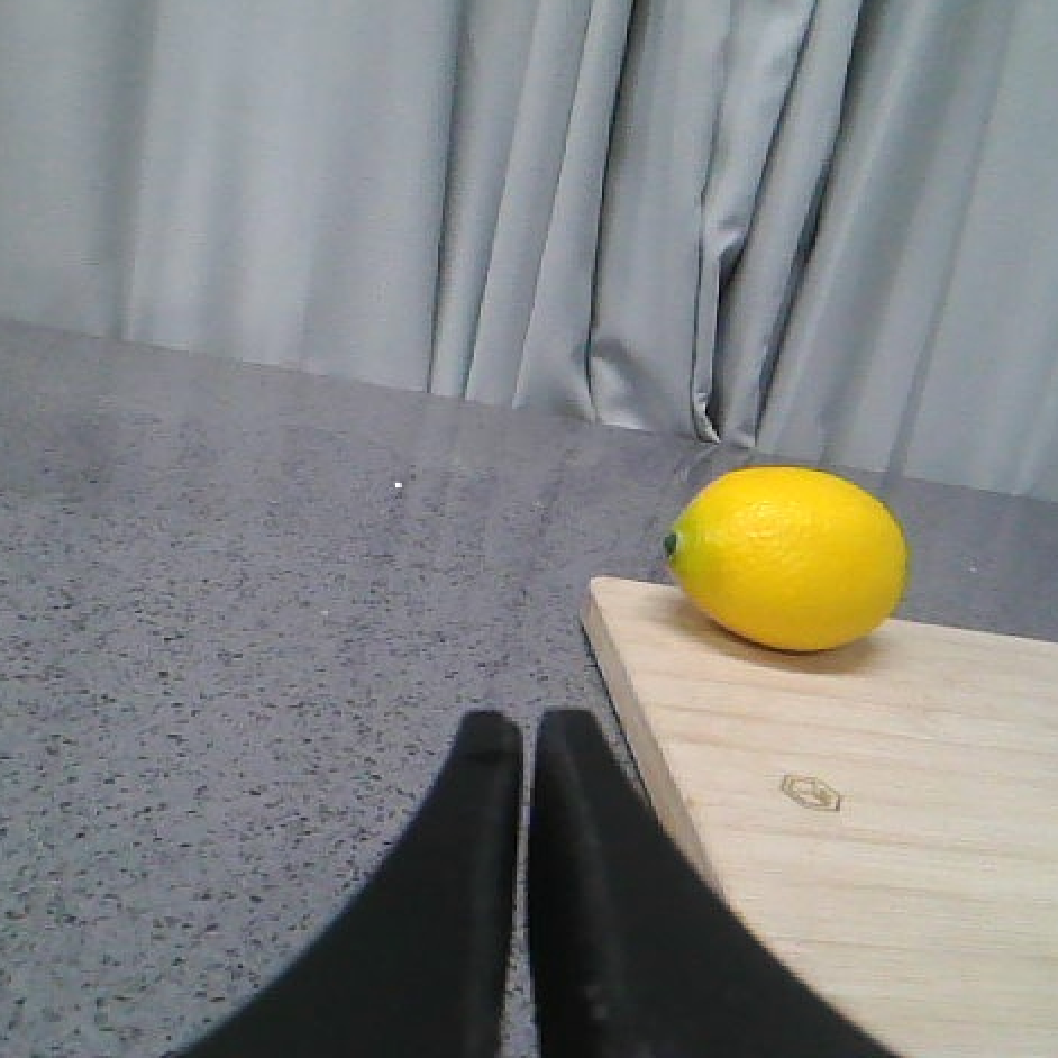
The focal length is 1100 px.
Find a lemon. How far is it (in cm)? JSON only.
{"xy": [787, 553], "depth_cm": 36.8}
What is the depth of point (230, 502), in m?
0.481
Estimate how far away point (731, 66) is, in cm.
68.3
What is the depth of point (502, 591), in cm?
44.9
